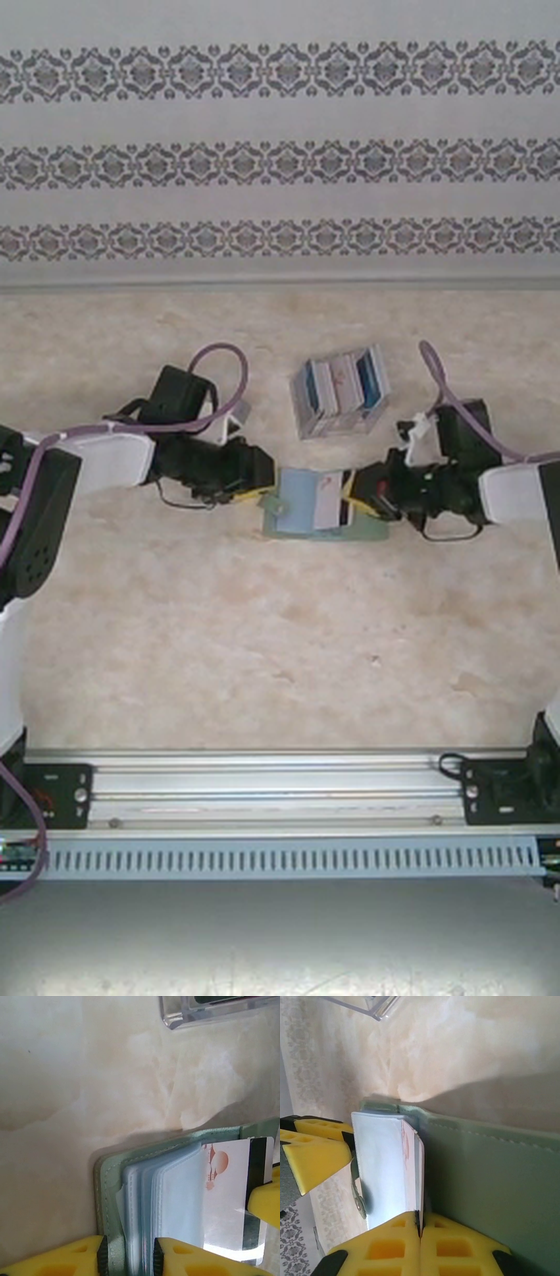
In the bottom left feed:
side-to-side offset of the white card seen at (228, 1186) from fingertips
Answer:
5.5 centimeters right
